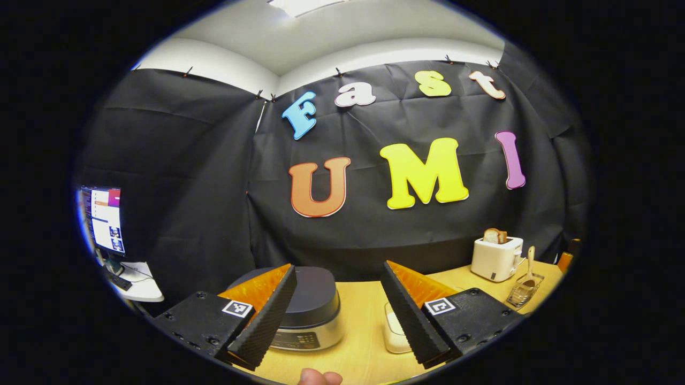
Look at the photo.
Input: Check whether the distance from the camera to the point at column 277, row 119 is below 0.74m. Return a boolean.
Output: false
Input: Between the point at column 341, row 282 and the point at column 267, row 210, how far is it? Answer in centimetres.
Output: Around 53cm.
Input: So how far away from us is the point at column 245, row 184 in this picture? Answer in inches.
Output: The point at column 245, row 184 sits about 33in away.
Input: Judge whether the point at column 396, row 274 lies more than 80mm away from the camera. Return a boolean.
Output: true
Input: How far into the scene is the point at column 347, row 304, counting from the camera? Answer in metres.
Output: It's roughly 0.45m from the lens.
